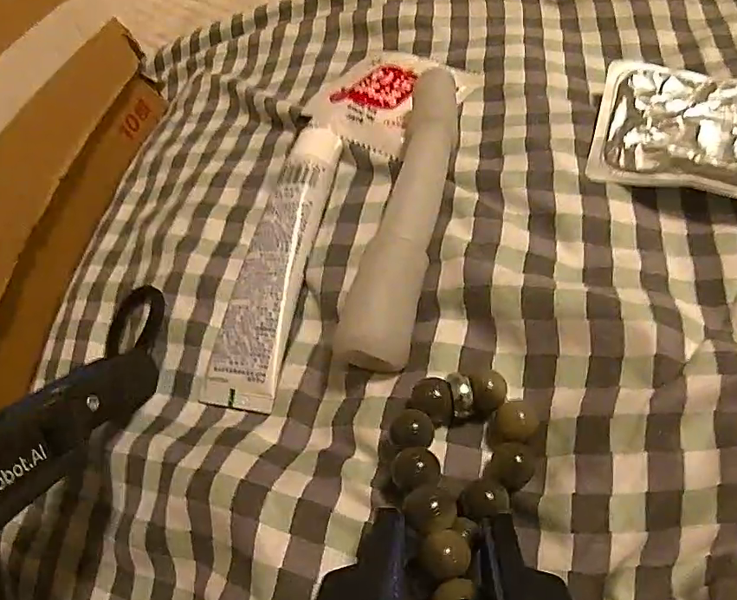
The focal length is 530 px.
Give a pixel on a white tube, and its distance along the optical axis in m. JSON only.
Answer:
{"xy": [275, 276], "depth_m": 0.187}

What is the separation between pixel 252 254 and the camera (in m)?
0.196

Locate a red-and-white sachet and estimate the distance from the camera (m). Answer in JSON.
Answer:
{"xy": [379, 98], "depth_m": 0.223}

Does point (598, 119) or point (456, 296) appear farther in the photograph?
point (598, 119)

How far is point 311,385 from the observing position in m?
0.168

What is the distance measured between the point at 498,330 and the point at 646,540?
0.071 metres

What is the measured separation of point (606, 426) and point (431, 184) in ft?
0.316

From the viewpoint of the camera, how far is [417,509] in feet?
0.370

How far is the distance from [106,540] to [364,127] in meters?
0.186

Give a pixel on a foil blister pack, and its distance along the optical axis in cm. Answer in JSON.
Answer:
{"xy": [717, 137], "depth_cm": 14.9}

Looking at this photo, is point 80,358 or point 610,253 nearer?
point 610,253

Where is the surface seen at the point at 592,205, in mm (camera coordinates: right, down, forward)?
(73, -33, 166)

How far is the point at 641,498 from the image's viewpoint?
0.106m

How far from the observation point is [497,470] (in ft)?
0.396

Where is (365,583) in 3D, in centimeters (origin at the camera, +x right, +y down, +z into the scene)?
(-0.2, 5.0, 8.5)

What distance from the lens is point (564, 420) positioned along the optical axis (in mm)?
125

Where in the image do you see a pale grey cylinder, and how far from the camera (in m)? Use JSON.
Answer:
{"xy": [401, 224], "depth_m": 0.167}

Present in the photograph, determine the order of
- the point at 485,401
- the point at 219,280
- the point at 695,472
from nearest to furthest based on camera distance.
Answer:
1. the point at 695,472
2. the point at 485,401
3. the point at 219,280

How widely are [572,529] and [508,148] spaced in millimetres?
138

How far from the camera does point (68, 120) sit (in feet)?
0.783

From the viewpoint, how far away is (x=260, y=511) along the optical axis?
0.437 feet
